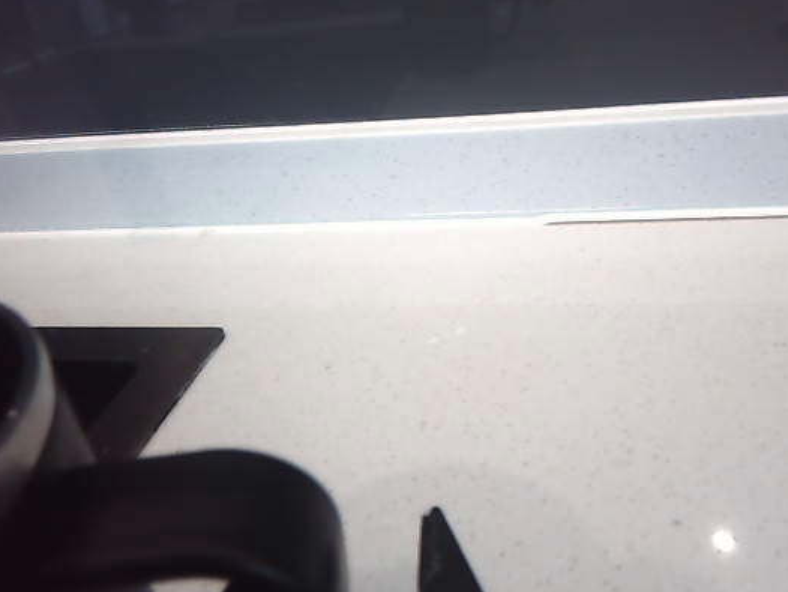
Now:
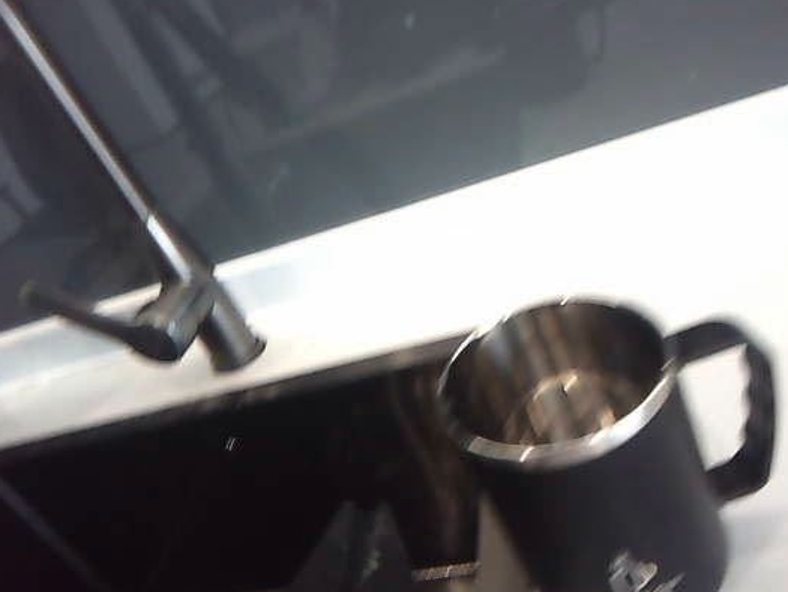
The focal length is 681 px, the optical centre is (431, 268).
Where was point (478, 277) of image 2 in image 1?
[215, 257]
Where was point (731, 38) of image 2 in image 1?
[631, 17]
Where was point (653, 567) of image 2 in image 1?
out of view
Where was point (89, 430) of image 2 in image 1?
out of view
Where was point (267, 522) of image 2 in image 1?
out of view
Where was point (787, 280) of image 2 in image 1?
[596, 372]
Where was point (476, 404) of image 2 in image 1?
out of view
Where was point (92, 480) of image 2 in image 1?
out of view
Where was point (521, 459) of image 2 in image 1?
out of view
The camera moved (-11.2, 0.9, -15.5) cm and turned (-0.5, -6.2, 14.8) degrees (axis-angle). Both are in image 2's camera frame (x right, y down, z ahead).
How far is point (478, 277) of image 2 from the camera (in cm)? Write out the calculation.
Same point in image 1: (215, 257)
Lens distortion: small
Without the rotation = (215, 257) rotated by (0.5, 6.2, -14.8) degrees = (296, 296)
Parallax in x = 296 - 478 = -182 px
Pixels from centre = 296 - 431 = -135 px
Depth = (focal length · move right - pixels from centre · move ahead) / parallax = (681 · (-11.2) - (-135) · (-15.5)) / (-182) = (-7627.2 - 2092.5) / (-182) = -9719.7 / (-182) = 53.4 cm
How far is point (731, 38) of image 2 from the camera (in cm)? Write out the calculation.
Same point in image 1: (631, 17)
Lens distortion: small
Without the rotation = (631, 17) rotated by (0.5, 6.2, -14.8) degrees = (638, -52)
Parallax in x = 638 - 731 = -93 px
Pixels from centre = 638 - 431 = 207 px
Depth = (focal length · move right - pixels from centre · move ahead) / parallax = (681 · (-11.2) - 207 · (-15.5)) / (-93) = (-7627.2 - (-3208.5)) / (-93) = -4418.7 / (-93) = 47.5 cm
